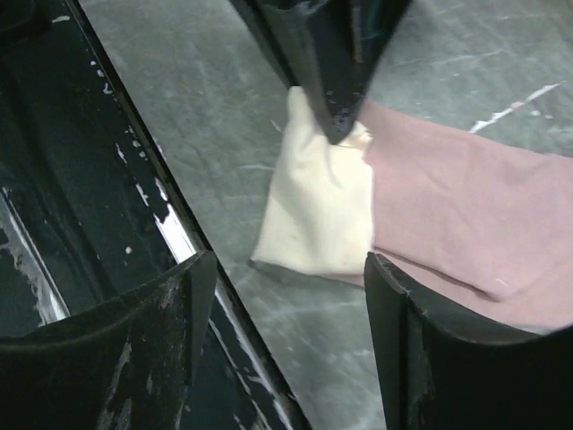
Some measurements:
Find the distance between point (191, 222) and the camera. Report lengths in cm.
18.6 cm, roughly.
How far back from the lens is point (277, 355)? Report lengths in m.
Approximately 0.183 m.
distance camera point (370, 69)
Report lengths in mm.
Somewhere near 162 mm.
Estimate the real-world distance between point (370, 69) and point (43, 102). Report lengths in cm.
roughly 14.8 cm
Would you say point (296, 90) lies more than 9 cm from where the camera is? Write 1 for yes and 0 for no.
1
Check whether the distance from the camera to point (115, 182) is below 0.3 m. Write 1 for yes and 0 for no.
1
